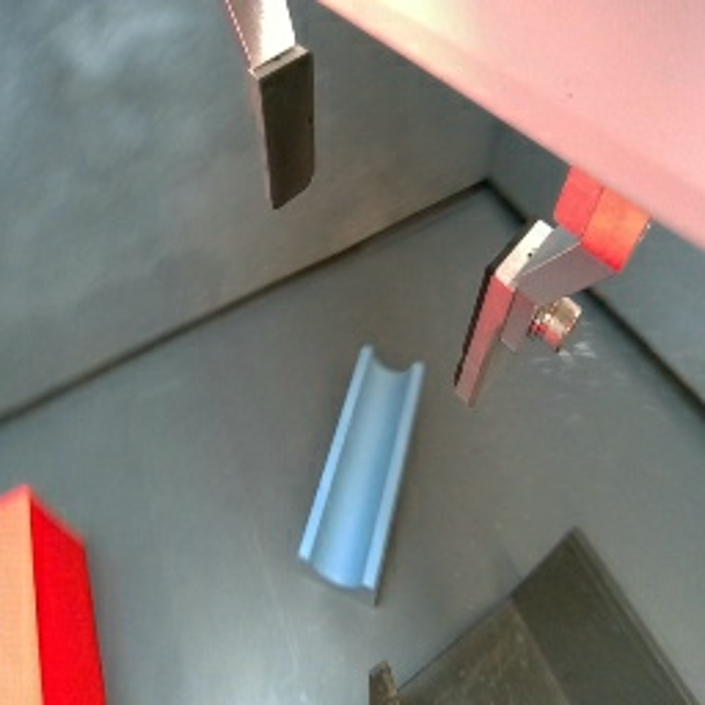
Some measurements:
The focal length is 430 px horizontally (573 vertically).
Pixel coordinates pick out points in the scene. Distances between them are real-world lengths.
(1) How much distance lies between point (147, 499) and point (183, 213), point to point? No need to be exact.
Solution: 0.14 m
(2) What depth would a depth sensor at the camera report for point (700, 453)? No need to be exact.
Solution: 0.24 m
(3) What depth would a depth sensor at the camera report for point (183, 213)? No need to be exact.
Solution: 0.29 m
